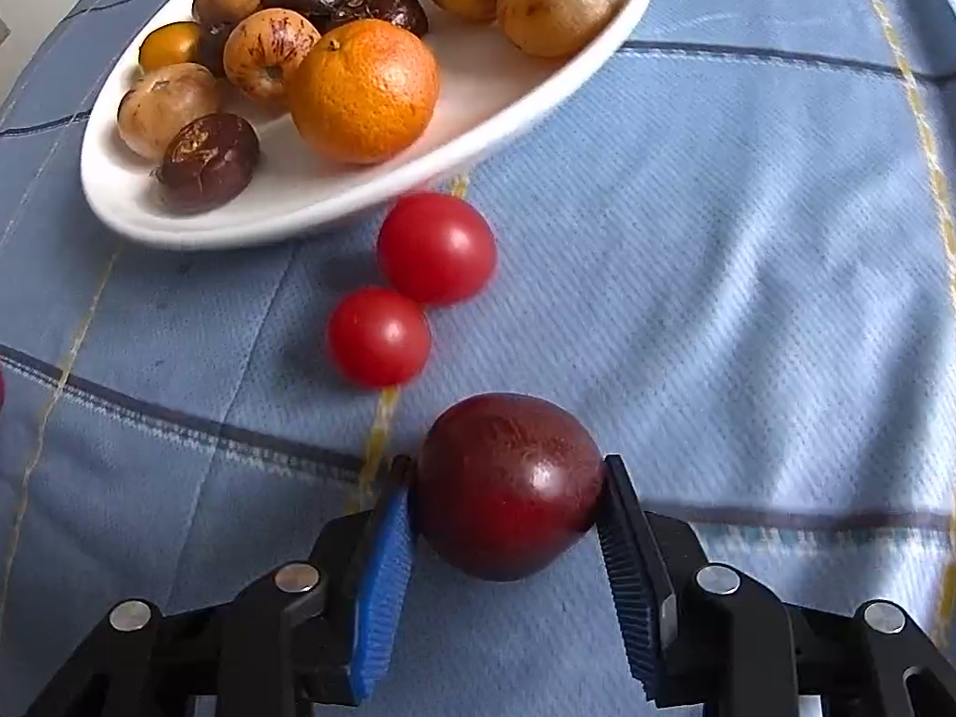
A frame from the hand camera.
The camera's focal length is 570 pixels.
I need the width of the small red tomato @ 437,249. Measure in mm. Roughly 30mm
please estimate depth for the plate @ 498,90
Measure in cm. Roughly 18cm
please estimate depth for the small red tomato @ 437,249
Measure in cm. Roughly 14cm
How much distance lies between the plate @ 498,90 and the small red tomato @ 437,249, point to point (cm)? Roughly 8cm
